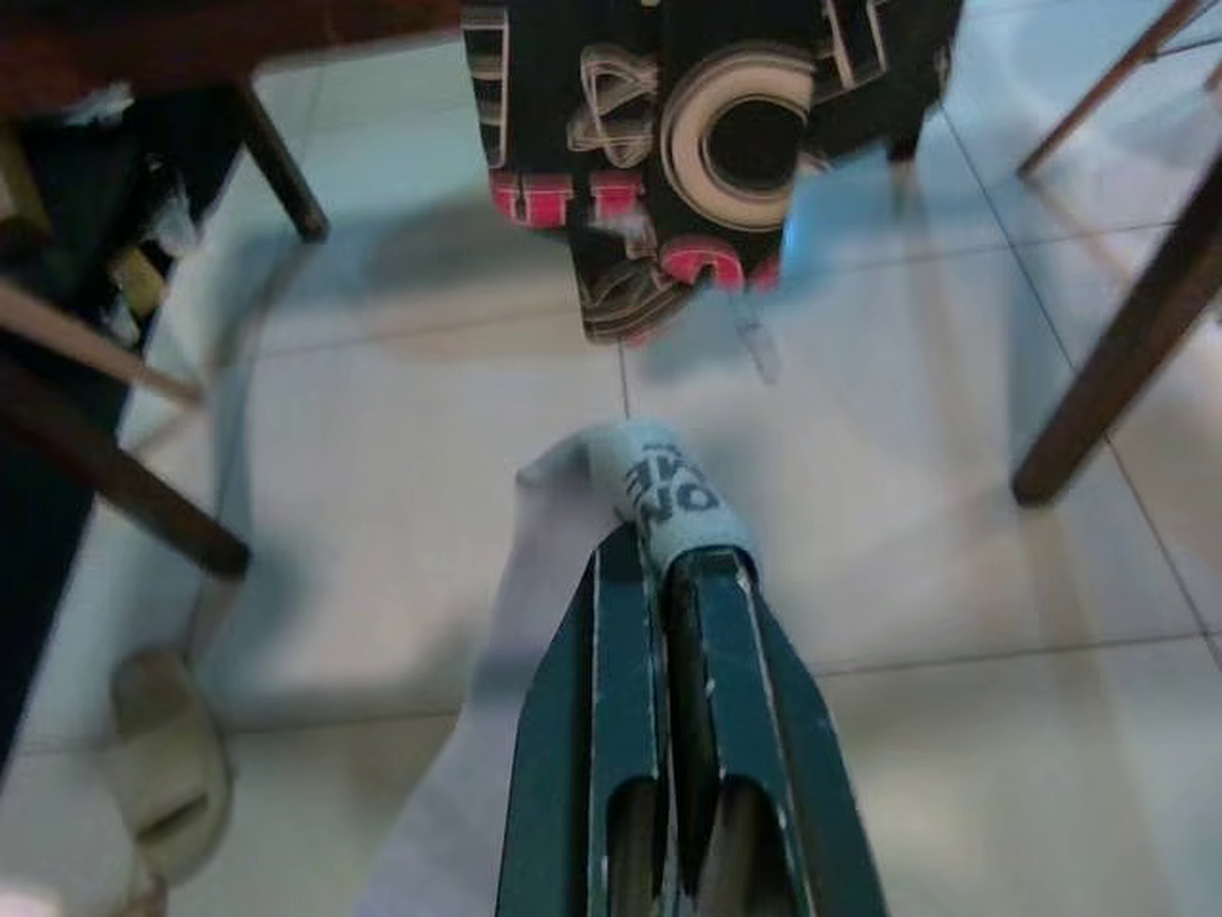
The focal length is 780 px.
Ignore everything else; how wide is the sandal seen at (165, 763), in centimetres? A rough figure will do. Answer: Around 12cm, I'd say.
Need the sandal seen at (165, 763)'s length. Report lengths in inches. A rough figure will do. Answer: Around 10in, longest side.
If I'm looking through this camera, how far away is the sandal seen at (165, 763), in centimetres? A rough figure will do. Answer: I'd estimate 81cm.
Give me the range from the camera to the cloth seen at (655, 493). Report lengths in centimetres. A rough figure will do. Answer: It's about 10cm away.
